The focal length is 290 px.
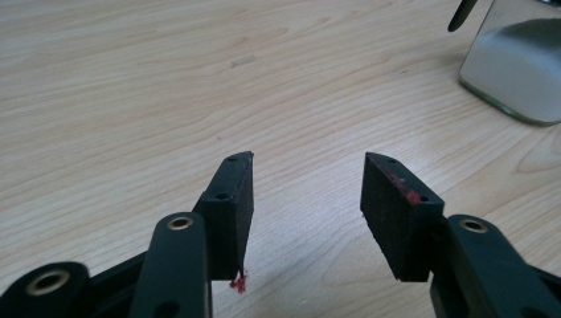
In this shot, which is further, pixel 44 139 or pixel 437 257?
pixel 44 139

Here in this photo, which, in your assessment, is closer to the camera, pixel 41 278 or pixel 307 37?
pixel 41 278

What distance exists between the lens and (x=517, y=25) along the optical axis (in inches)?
6.75

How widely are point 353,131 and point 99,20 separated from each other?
0.296 m

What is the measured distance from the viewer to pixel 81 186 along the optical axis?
15.8 centimetres

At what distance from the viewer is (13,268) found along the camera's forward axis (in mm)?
129

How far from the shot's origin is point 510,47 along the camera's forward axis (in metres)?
0.179

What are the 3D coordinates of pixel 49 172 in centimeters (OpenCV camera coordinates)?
(-13.4, 0.8, 16.5)

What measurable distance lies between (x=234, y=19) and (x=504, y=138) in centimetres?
26.0

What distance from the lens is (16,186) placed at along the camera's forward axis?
0.159m

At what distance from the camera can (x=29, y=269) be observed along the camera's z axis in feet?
0.420

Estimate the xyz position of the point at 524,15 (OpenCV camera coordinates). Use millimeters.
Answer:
(143, -84, 168)

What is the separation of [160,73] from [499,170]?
24.4 cm

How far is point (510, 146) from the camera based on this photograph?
0.171 meters

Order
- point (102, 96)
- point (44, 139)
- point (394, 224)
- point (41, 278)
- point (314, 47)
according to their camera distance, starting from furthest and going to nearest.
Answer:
point (314, 47)
point (102, 96)
point (44, 139)
point (394, 224)
point (41, 278)

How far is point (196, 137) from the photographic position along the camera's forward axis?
182mm

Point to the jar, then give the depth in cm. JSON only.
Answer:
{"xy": [516, 65], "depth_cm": 18.0}

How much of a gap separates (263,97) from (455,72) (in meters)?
0.154
